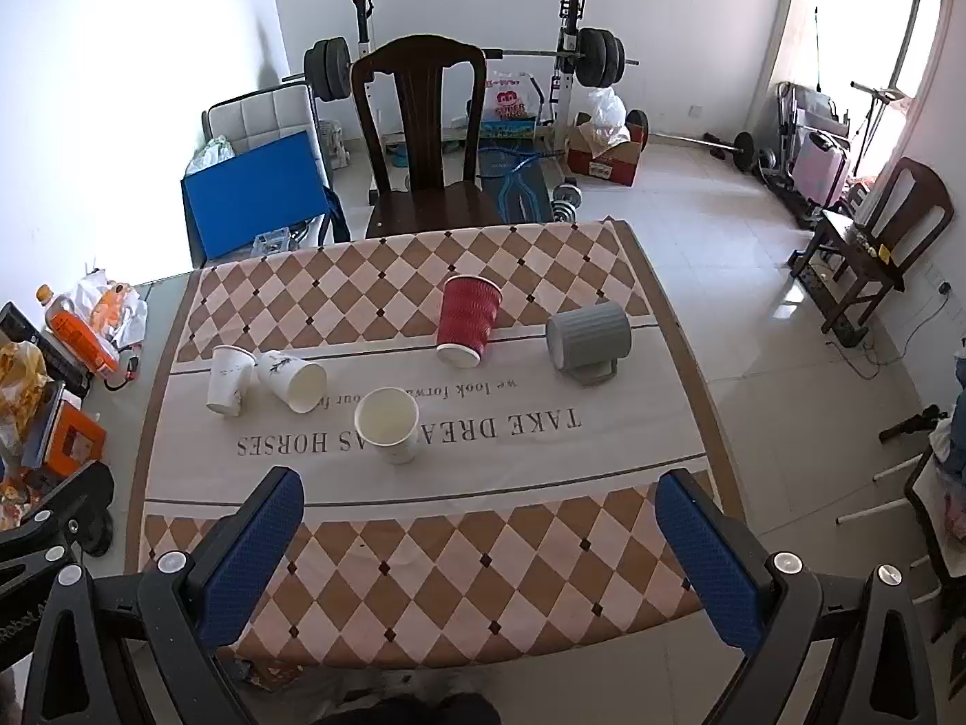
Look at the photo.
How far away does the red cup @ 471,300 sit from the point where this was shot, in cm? 58.2 cm
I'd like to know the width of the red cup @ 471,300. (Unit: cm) 7.3 cm
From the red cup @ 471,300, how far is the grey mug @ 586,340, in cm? 16.4 cm
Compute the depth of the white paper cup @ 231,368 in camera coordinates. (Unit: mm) 538 mm
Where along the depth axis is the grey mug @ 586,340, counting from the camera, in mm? 549 mm
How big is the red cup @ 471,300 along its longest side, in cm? 12.9 cm
